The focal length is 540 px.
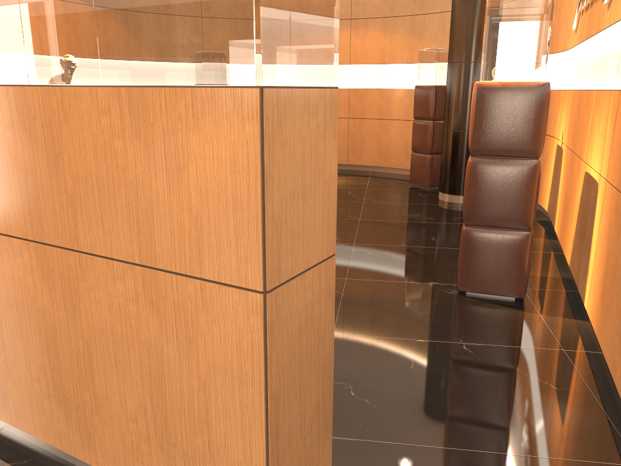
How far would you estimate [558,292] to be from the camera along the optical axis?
13.0 feet

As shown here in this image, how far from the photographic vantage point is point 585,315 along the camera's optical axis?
358cm

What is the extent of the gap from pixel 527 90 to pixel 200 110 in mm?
2715

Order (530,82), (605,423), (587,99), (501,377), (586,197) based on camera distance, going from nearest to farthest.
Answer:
(605,423)
(501,377)
(530,82)
(586,197)
(587,99)

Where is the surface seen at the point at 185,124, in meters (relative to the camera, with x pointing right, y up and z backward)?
(-0.32, 0.28, -1.39)

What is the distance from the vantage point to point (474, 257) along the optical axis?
3.79 metres

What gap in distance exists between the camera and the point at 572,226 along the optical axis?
4278mm

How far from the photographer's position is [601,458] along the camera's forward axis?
7.18 feet

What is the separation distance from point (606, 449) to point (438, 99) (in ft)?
20.0

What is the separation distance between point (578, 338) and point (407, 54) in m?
6.69

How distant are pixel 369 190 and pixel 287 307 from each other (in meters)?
6.57

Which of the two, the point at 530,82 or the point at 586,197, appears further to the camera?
the point at 586,197

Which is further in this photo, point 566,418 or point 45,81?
point 566,418

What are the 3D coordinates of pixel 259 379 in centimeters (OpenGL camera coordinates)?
(-14, -40, -146)

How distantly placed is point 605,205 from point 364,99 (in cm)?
675

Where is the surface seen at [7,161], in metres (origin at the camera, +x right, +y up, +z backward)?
(-1.02, 0.24, -1.81)

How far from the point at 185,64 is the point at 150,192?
1.22 feet

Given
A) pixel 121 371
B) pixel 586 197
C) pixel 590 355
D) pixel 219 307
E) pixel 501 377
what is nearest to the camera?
pixel 219 307

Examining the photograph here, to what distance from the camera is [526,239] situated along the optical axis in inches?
144

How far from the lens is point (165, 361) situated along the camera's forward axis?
5.38 feet

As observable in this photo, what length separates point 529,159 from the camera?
3.54 m

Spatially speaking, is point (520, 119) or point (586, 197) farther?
point (586, 197)

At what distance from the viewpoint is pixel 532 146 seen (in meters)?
3.50
